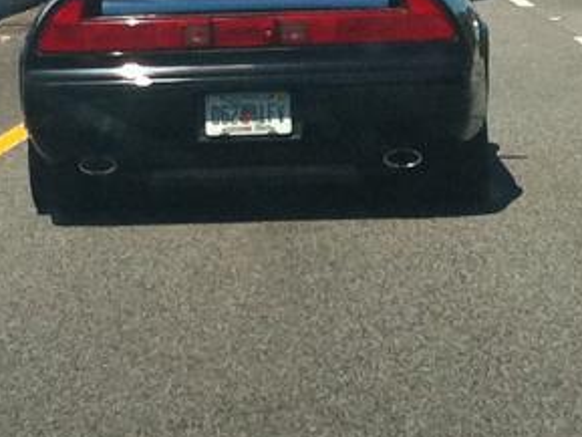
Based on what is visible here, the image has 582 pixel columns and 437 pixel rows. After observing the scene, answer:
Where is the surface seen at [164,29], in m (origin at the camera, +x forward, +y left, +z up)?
(8.56, 0.50, 0.74)

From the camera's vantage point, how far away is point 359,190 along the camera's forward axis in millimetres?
9926

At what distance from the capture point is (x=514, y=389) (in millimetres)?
5891

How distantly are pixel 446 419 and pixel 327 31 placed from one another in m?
3.24

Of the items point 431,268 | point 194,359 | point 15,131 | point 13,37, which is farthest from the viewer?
point 13,37

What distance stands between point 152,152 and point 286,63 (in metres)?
0.65

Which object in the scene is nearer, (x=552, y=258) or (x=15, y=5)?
(x=552, y=258)

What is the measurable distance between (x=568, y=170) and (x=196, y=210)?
81.7 inches

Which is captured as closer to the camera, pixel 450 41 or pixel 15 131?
pixel 450 41

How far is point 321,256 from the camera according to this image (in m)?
8.16

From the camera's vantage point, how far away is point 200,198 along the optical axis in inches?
389

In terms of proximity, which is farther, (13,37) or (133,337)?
(13,37)

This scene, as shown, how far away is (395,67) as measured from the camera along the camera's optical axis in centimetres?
856

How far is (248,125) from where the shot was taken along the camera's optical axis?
28.2ft

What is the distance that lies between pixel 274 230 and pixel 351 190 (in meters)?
1.15

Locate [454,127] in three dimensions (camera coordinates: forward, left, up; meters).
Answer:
(8.72, -0.65, 0.36)

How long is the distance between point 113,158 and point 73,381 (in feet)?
8.93

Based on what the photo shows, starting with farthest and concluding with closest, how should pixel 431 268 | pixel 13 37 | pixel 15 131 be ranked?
pixel 13 37 > pixel 15 131 > pixel 431 268

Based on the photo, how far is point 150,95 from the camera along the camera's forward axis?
28.1 feet

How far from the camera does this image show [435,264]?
7925 millimetres

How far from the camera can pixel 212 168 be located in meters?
8.73

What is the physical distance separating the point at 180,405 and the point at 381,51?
3.09 m

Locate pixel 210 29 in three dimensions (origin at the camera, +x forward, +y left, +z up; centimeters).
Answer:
(855, 31, 74)
